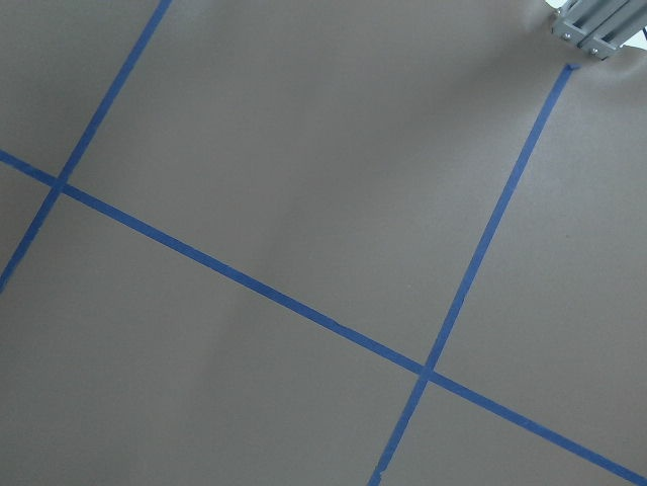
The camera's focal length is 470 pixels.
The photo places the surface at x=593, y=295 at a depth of 0.471 meters.
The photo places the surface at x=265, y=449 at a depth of 0.442 meters.
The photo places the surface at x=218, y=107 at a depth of 0.468 meters.
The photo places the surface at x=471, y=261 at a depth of 0.468 meters.
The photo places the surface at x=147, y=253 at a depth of 0.452 meters.
